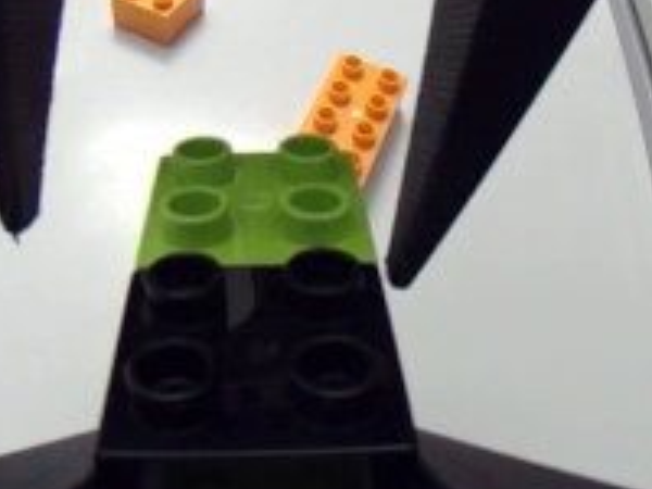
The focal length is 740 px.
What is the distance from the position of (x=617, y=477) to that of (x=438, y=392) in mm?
76

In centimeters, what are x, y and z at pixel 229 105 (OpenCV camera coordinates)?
(-4.0, -5.9, 30.8)

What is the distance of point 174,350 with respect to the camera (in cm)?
7.7

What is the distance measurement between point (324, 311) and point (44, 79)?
6.3cm

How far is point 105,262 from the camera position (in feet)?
0.864

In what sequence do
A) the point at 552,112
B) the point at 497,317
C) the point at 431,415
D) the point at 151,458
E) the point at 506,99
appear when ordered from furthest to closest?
1. the point at 552,112
2. the point at 497,317
3. the point at 431,415
4. the point at 506,99
5. the point at 151,458

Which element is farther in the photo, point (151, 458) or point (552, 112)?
point (552, 112)

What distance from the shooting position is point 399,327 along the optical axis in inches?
10.53

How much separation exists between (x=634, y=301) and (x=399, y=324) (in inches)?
4.08

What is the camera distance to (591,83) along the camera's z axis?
350 mm

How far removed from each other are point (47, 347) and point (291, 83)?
6.08 inches

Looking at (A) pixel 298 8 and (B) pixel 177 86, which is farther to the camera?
(A) pixel 298 8

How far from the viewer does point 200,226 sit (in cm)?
9.5

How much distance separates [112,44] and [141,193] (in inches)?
3.33

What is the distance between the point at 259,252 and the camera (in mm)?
96

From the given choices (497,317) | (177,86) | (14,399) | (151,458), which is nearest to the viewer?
(151,458)

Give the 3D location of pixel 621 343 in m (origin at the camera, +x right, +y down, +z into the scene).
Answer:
(0.118, 0.039, 0.278)

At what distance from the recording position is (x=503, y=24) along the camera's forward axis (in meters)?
0.094

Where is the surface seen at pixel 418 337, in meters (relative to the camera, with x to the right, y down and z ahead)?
(0.034, 0.034, 0.266)

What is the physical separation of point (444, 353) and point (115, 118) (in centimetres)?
16.3

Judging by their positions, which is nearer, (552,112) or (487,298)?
(487,298)

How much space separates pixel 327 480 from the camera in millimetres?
72

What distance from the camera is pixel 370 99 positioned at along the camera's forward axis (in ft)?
0.954
